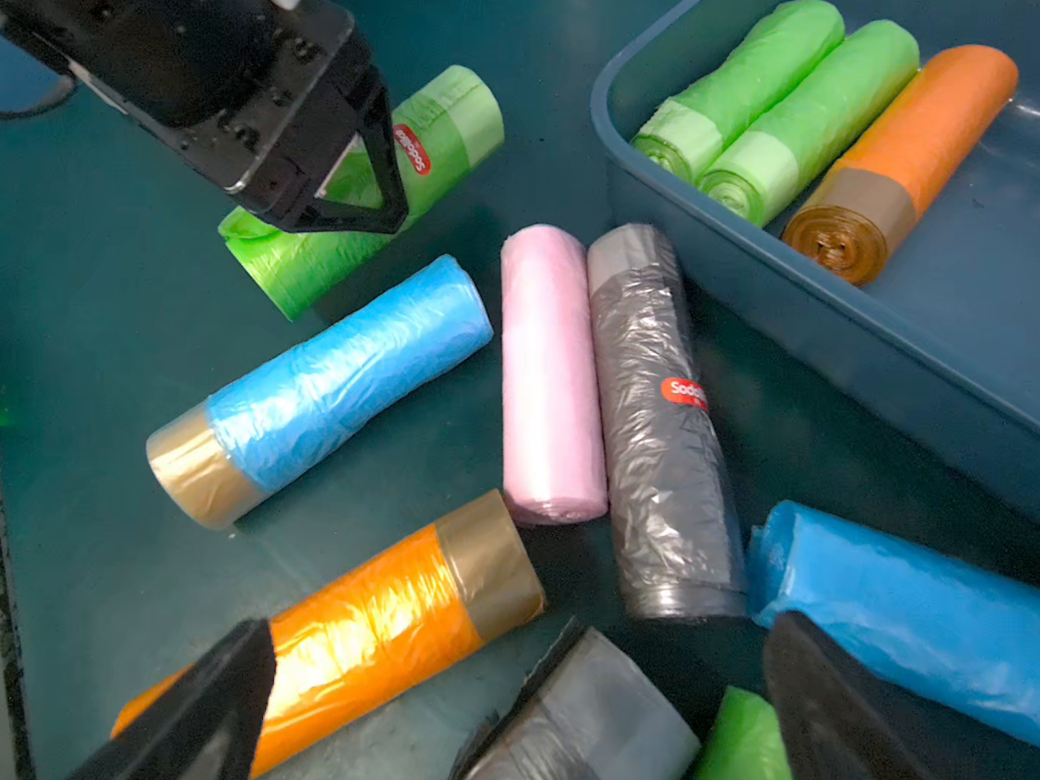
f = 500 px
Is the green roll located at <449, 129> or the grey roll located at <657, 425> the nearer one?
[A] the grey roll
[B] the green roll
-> [A] the grey roll
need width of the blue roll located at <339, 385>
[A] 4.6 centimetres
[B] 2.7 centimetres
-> [A] 4.6 centimetres
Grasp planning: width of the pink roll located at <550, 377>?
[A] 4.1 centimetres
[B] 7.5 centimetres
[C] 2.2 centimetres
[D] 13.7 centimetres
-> [A] 4.1 centimetres
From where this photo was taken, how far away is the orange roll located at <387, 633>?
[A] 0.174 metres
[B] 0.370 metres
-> [A] 0.174 metres
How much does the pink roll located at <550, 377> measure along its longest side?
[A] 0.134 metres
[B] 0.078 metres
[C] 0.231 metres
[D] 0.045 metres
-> [A] 0.134 metres
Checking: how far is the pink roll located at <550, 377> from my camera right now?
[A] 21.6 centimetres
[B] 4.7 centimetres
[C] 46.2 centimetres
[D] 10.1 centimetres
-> [A] 21.6 centimetres
